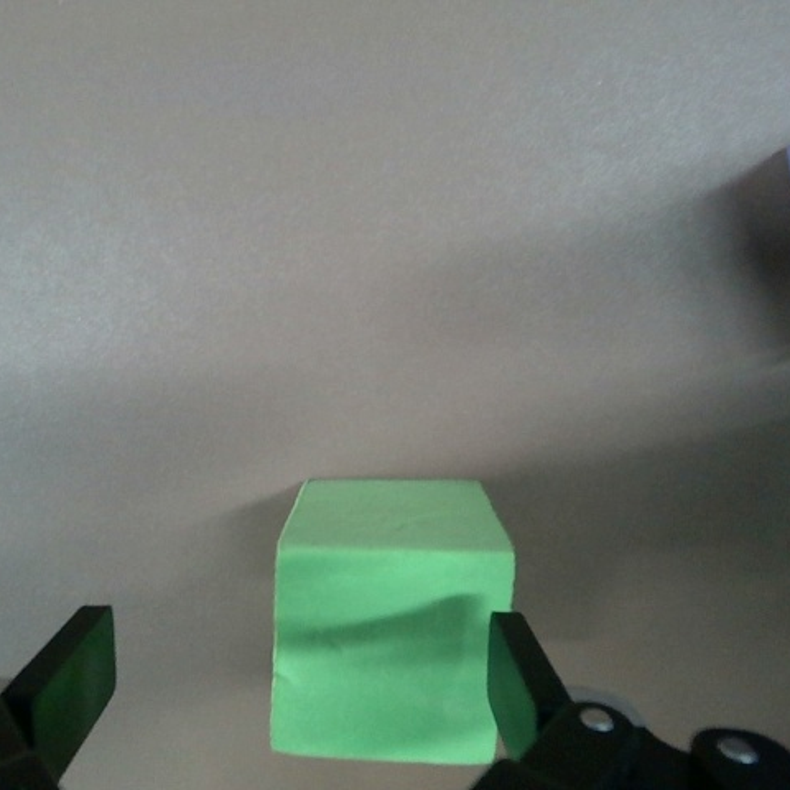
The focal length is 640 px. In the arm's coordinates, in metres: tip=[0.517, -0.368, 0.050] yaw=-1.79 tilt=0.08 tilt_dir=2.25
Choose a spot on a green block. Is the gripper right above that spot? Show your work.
Green block: at (394, 568)
Going straight down, the gripper lands at: (302, 643)
Gap right in the image ≈ 0.023 m
Gap up in the image ≈ 0.021 m
Image right, in the arm's axes = (cos(yaw), sin(yaw)) = (cos(-1.79), sin(-1.79)) = (-0.217, -0.976)
Image up, in the arm's axes = (-sin(yaw), cos(yaw)) = (0.976, -0.217)
Move = gap right × image right + gap up × image up = 0.023 × (-0.217, -0.976) + 0.021 × (0.976, -0.217) = (0.016, -0.027) m
Target = tip + move = (0.517, -0.368) + (0.016, -0.027) = (0.533, -0.395) m
Distance to move = √(0.016² + (-0.027)²) = 0.031 m
Lined up (within 0.02 m)? 0.031 ≥ 0.02, so no
